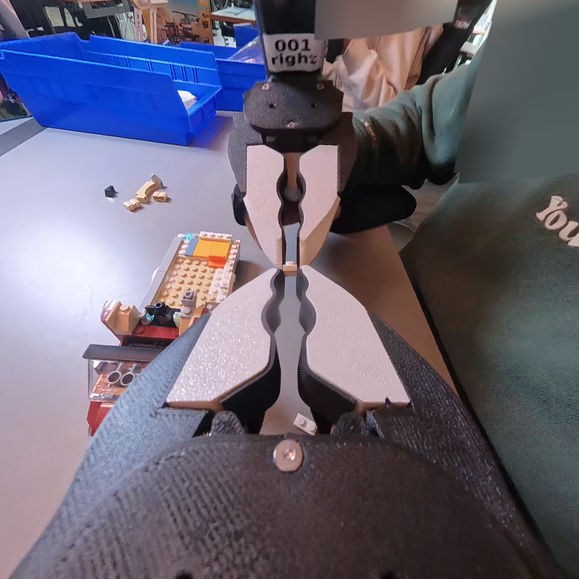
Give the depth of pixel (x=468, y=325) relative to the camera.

The camera sees pixel (x=468, y=325) at a depth of 20.1cm.

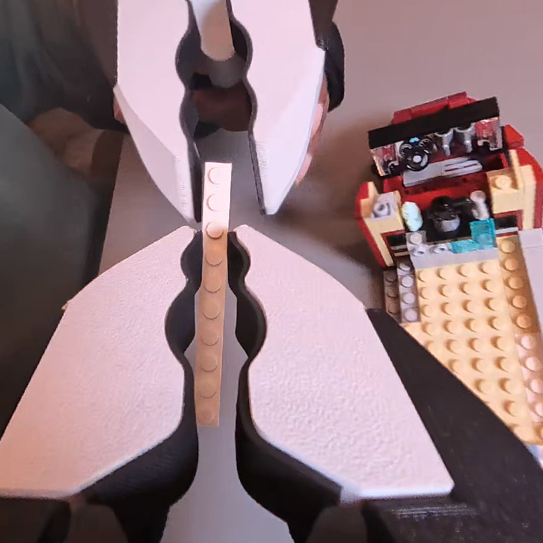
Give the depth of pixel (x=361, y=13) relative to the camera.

The camera sees pixel (x=361, y=13) at a depth of 33.5cm.

